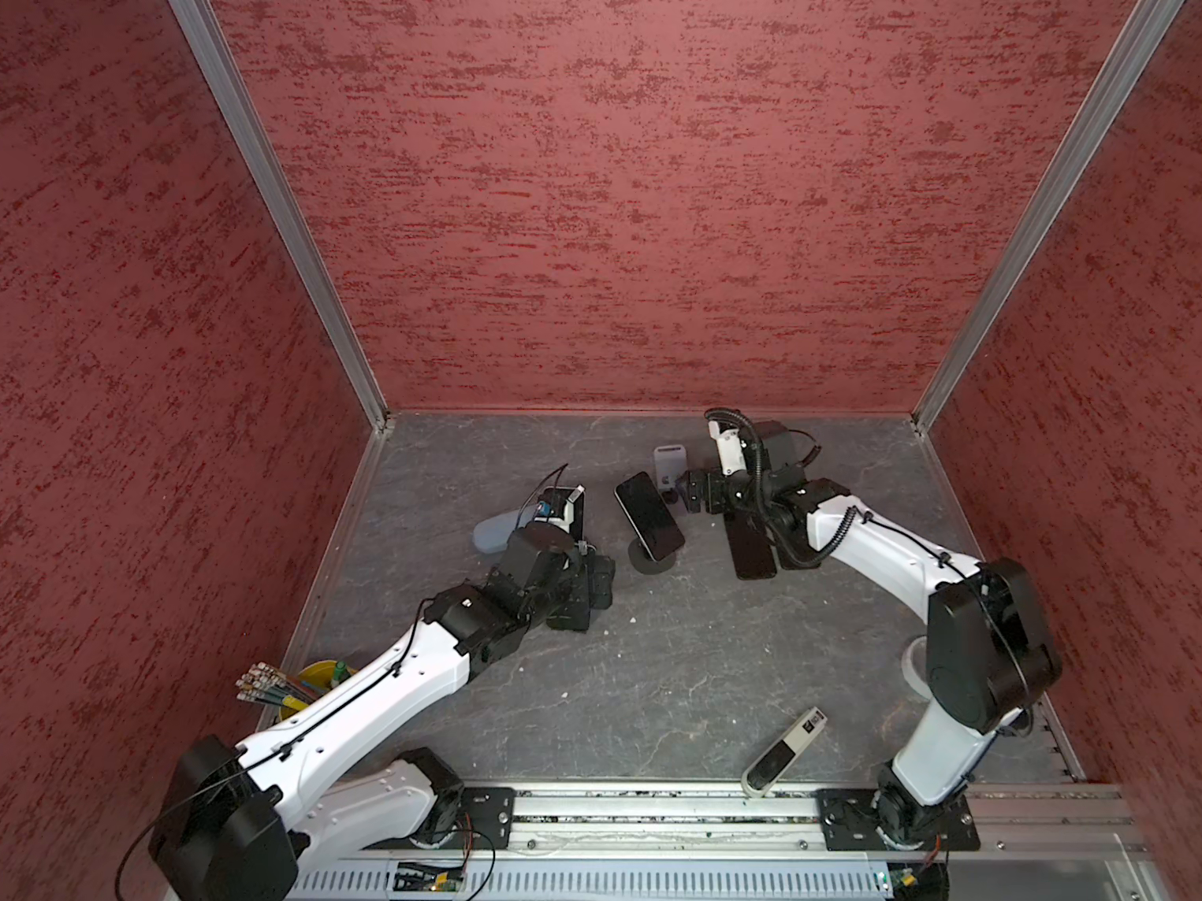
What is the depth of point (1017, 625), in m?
0.52
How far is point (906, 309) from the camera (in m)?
1.06
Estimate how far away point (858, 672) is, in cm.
89.2
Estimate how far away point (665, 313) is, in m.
1.05
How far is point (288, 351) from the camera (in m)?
0.95
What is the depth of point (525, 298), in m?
1.04
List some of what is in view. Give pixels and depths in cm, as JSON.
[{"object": "dark round stand", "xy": [642, 561], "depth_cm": 97.1}, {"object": "silver black remote device", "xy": [761, 779], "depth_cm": 74.1}, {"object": "aluminium front rail", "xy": [407, 822], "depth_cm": 61.3}]
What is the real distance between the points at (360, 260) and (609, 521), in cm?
63.3
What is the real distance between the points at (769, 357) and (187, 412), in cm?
95.3
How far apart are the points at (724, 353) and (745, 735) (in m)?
0.69
